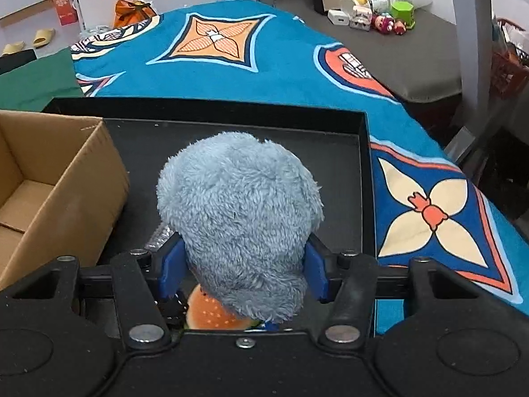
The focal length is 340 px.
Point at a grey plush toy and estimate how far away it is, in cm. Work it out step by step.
Location: (240, 215)
Opposite edges: (157, 204), (307, 240)
Size in the image = √((307 − 157)² + (240 − 204)²) = 154 px
Physical size ≈ 5.6 cm
Distance = focal length × physical size / size in the image = 340 × 5.6 / 154 = 12.4 cm
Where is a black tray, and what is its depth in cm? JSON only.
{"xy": [364, 175], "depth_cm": 31.2}
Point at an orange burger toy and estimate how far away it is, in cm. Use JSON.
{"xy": [211, 313], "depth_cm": 21.1}
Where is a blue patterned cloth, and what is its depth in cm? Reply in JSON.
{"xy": [262, 63], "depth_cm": 48.6}
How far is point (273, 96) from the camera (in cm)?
43.0
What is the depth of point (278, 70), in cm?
47.0
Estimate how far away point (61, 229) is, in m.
0.209
